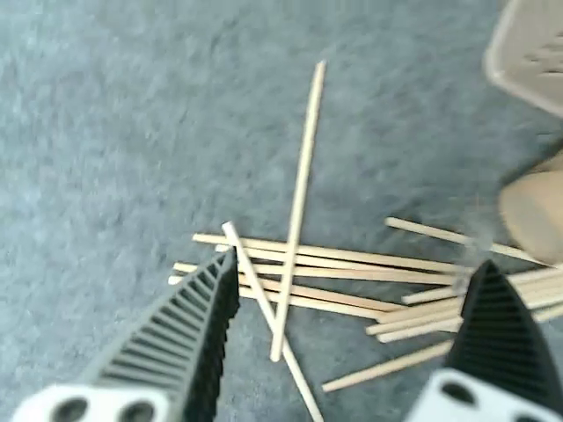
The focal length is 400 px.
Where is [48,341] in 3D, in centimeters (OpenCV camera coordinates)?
(-13.2, 7.9, 23.7)

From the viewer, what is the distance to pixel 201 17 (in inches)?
9.03

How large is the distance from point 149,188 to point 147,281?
0.180 feet

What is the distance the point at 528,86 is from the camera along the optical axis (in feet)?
0.789

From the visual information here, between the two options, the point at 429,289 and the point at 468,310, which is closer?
the point at 468,310

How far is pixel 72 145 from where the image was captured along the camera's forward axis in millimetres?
229

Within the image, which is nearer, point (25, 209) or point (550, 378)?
point (550, 378)

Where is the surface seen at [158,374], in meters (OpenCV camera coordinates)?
(-0.023, 0.034, 0.082)

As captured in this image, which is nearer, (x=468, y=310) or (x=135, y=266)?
(x=468, y=310)

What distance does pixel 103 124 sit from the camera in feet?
0.752

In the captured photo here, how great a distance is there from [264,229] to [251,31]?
115 mm

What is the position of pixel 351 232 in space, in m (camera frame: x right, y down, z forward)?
(0.048, 0.015, 0.245)

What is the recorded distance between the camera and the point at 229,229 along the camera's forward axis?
0.233 metres

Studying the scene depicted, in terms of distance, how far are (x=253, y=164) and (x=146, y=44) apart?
0.297ft

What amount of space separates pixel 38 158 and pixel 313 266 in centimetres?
17.1

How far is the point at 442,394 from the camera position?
7.3cm

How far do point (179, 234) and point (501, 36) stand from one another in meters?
0.227

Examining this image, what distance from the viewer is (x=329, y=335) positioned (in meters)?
0.246

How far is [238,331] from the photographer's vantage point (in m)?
0.242

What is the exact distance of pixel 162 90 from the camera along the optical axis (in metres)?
0.230

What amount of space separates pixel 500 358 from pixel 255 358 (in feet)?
0.599
